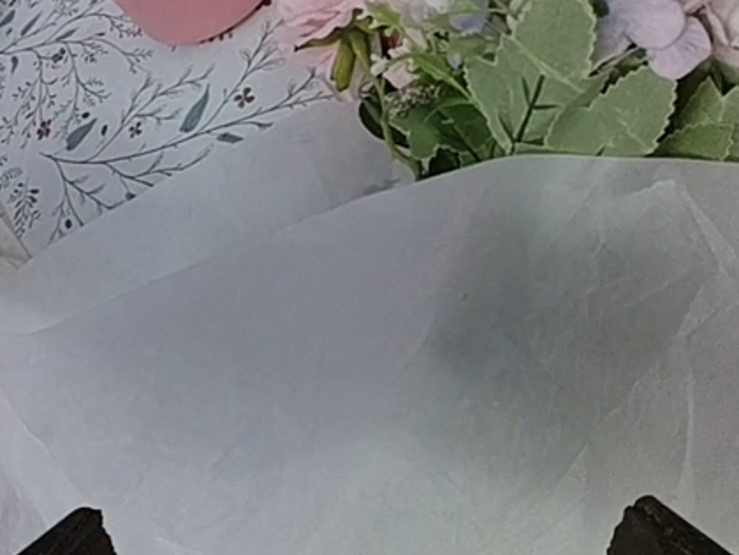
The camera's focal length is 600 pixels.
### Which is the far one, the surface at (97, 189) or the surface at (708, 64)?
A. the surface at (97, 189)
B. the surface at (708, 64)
A. the surface at (97, 189)

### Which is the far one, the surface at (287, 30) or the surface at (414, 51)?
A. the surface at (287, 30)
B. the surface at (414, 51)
A. the surface at (287, 30)

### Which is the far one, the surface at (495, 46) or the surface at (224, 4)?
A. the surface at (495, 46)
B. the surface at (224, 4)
B. the surface at (224, 4)

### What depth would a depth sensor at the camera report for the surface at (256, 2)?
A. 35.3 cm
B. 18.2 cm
A. 35.3 cm

